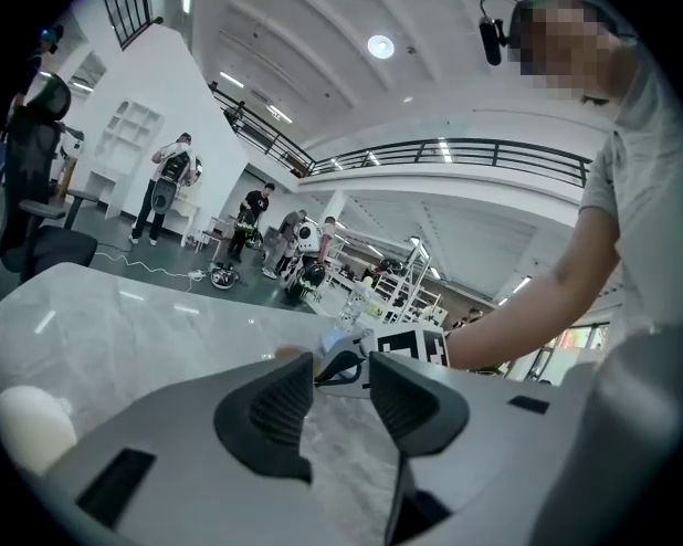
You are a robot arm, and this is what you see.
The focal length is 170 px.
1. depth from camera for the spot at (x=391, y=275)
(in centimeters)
212
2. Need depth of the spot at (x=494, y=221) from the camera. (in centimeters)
199
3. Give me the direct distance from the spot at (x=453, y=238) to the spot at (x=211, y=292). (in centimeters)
442
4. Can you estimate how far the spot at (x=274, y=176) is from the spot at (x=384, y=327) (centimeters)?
546
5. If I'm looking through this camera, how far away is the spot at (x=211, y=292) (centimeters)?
171
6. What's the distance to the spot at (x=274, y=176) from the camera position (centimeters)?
433
